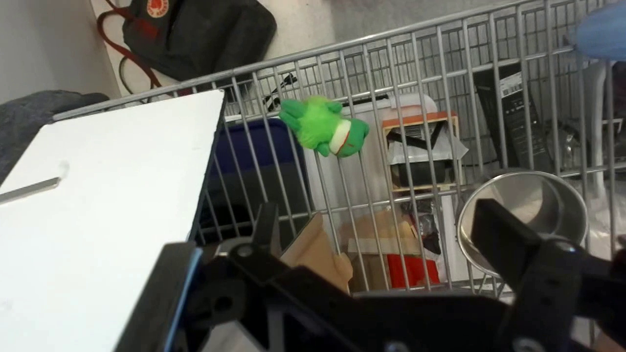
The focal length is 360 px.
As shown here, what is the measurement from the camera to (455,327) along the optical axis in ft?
0.281

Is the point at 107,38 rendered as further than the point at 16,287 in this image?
Yes

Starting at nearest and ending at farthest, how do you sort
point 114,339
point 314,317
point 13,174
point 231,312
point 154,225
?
point 314,317
point 231,312
point 114,339
point 154,225
point 13,174

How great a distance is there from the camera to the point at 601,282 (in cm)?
11.1

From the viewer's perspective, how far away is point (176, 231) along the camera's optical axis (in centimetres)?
26.8

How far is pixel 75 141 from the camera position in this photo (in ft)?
1.183

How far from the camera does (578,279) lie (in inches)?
3.69

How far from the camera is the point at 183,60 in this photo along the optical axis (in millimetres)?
951

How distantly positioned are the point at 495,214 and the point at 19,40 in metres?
1.098

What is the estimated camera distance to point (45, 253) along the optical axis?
0.930 feet

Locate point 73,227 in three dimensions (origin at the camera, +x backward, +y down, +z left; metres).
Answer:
(-0.293, 0.041, 0.196)

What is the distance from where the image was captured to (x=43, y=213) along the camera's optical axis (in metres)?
0.310

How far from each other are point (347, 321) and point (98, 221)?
27.9 centimetres

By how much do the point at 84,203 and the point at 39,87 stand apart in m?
0.782

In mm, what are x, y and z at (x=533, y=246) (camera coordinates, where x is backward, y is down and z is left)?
(-125, 24, -76)

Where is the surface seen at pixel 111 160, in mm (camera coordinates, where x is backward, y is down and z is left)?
(-329, -15, 185)

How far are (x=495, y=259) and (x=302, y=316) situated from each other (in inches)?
3.78

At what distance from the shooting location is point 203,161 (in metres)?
0.303

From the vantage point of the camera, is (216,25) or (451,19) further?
(216,25)

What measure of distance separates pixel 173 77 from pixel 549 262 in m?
1.063

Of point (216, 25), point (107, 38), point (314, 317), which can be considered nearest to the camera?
point (314, 317)

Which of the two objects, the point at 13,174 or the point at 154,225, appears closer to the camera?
the point at 154,225

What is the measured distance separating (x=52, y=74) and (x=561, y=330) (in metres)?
1.152
